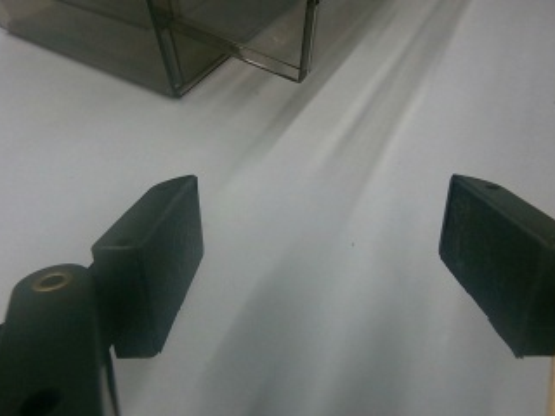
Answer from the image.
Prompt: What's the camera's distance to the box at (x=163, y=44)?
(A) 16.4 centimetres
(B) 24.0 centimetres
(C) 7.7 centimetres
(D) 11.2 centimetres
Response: (A)

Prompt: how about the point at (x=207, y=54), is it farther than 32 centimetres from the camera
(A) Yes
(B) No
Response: (B)

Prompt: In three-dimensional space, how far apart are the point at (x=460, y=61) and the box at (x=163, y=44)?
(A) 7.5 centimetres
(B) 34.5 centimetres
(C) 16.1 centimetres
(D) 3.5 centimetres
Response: (C)

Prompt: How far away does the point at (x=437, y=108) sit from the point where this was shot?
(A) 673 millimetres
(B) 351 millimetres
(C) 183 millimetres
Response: (C)

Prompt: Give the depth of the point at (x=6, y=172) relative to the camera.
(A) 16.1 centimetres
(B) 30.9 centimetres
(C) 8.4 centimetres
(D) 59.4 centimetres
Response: (A)

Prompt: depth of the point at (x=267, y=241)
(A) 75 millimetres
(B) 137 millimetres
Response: (B)

